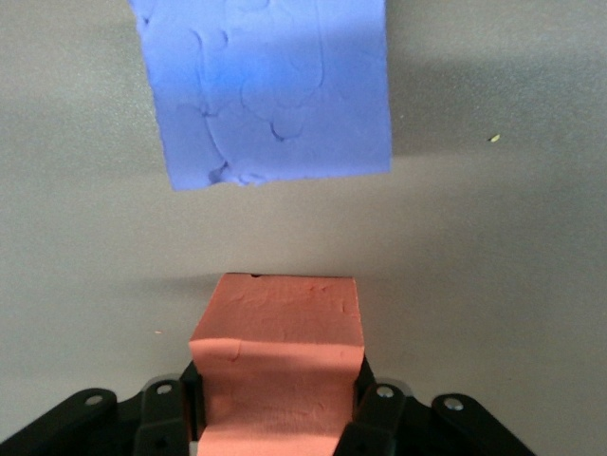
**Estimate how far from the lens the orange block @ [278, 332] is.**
12.9 centimeters

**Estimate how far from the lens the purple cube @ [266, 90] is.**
9.2 centimeters

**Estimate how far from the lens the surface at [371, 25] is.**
8.7 centimeters

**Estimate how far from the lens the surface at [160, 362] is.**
19.6 centimeters

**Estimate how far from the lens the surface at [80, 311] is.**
18.8 centimeters

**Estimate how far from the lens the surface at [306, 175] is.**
9.9 centimeters

